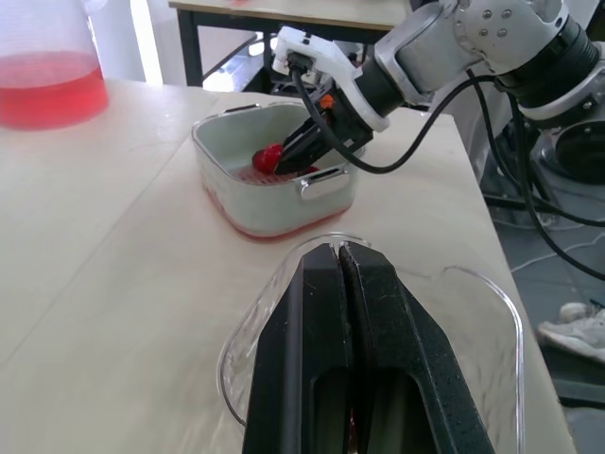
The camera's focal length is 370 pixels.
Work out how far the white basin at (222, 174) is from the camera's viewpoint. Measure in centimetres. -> About 31.5 cm
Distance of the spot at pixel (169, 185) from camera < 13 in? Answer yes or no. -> No
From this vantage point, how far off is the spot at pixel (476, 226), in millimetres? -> About 403 mm
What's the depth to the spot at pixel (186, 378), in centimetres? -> About 25.2 cm
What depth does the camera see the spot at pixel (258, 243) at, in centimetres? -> About 35.4 cm
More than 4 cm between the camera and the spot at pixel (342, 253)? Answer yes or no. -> Yes
